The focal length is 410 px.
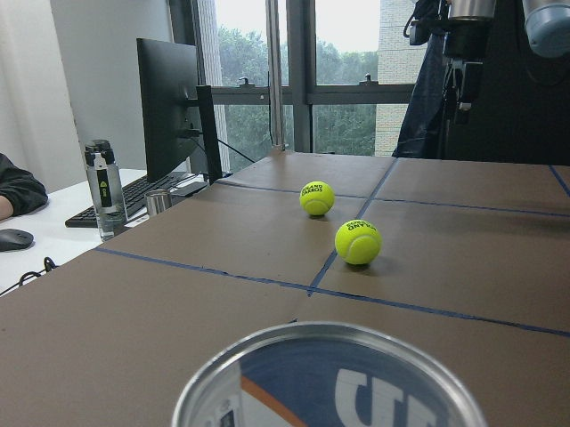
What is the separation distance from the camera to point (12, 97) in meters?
2.254

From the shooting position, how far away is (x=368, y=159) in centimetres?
125.3

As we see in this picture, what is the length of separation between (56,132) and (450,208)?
214.5 centimetres

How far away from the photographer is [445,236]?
71.1 centimetres

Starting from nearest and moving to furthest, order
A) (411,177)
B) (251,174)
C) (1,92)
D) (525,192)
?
(525,192) < (411,177) < (251,174) < (1,92)

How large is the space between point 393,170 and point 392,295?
2.110ft

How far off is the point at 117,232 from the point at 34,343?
52.0 cm

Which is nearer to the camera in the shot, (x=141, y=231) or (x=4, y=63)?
(x=141, y=231)

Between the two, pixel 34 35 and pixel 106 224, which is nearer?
pixel 106 224

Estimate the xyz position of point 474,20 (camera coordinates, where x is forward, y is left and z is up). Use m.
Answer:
(0.624, -0.285, 0.297)

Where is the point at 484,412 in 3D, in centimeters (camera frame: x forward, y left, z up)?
(36.0, -17.4, -17.2)

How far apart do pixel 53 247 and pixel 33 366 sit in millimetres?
609

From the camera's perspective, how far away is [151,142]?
95.3 cm

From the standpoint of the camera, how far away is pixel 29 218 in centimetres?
117.0

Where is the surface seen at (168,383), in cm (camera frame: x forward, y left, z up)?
(40.9, 11.5, -16.6)

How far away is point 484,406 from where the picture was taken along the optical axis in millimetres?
366

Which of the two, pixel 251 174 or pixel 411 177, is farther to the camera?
pixel 251 174

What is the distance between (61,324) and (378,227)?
522mm

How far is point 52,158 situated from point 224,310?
7.169 feet

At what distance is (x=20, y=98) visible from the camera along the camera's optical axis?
2215 mm

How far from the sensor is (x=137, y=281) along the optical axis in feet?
1.981

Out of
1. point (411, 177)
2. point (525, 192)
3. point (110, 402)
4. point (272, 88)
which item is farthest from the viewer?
point (272, 88)

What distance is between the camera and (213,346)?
0.459 m
